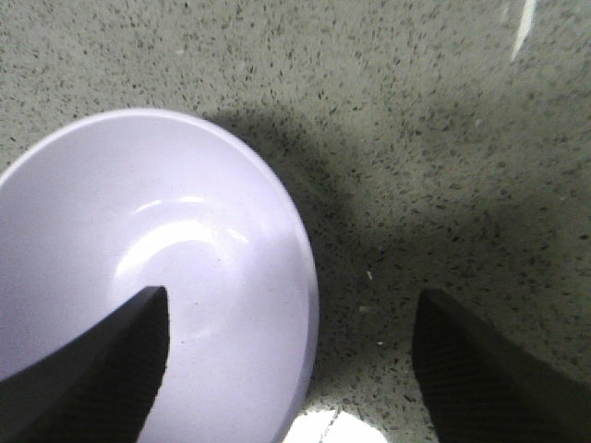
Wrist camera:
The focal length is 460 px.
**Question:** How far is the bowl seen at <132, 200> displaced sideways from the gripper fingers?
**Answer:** left: 6.7 centimetres

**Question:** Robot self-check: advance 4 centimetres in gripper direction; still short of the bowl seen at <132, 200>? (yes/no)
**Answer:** yes

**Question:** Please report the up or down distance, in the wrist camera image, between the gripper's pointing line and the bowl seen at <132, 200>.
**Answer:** up: 0.5 centimetres

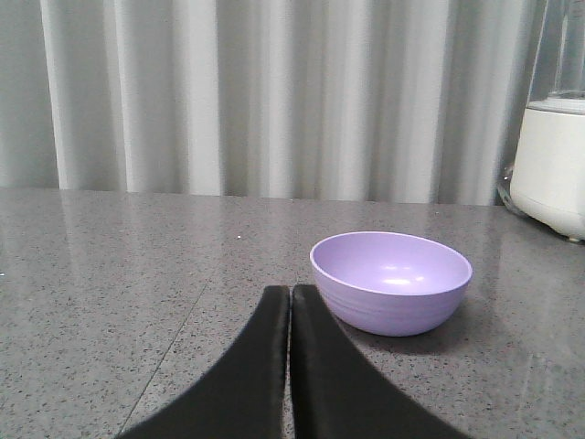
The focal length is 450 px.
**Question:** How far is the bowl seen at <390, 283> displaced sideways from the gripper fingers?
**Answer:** right: 9.8 centimetres

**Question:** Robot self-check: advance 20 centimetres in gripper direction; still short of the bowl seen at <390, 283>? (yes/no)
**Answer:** yes

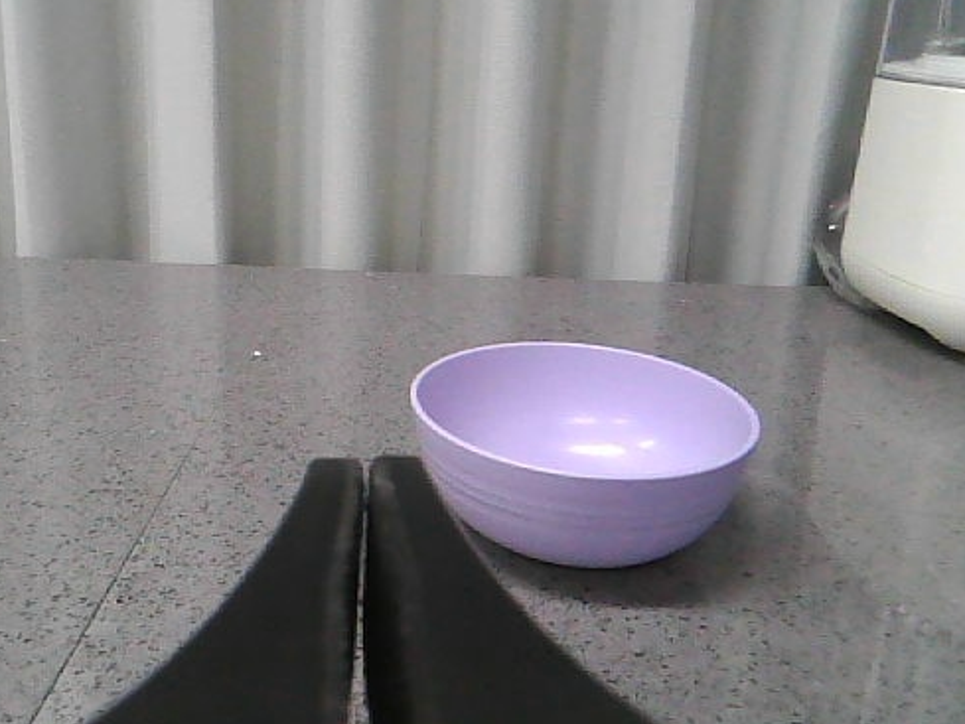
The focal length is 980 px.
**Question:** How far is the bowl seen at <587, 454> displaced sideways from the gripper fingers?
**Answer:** right: 10.0 centimetres

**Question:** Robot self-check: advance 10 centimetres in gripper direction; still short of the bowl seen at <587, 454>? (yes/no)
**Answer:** yes

